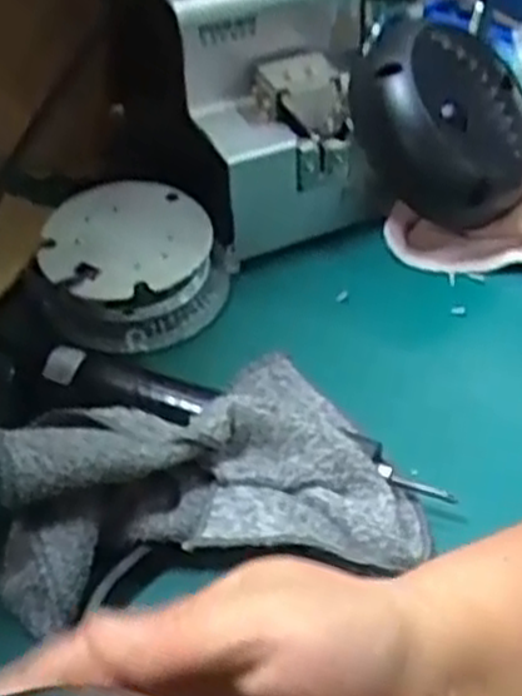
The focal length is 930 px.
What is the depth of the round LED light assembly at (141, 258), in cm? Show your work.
Opposite edges: (28, 274), (231, 274)
Physical size ≈ 12.0 cm
Size in pixels = 231 − 28 = 203 px
Depth = focal length × physical size / size in pixels = 930 × 12.0 / 203 = 55.0 cm
